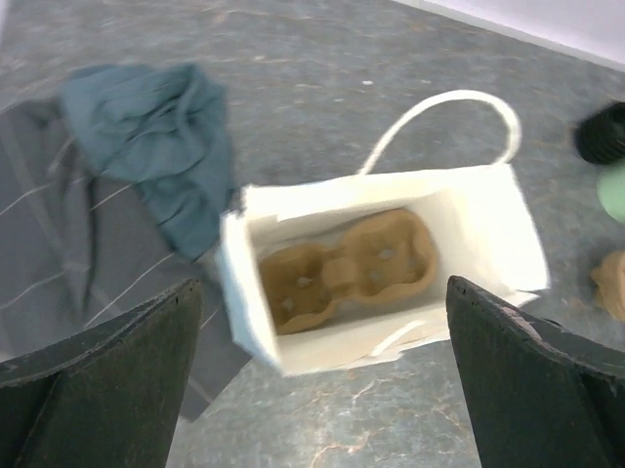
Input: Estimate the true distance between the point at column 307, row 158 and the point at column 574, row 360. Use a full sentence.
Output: A string stretched from the point at column 307, row 158 to the point at column 574, row 360 would measure 0.520 meters.
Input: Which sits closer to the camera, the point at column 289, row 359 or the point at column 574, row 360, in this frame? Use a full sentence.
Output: Of the point at column 289, row 359 and the point at column 574, row 360, the shallower in depth is the point at column 574, row 360.
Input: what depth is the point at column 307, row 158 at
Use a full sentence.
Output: From the lens, the point at column 307, row 158 is about 0.577 meters away.
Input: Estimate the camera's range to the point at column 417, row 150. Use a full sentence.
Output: The point at column 417, row 150 appears at a camera distance of 0.620 meters.
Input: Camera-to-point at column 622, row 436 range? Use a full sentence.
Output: The point at column 622, row 436 has a depth from the camera of 0.059 meters.
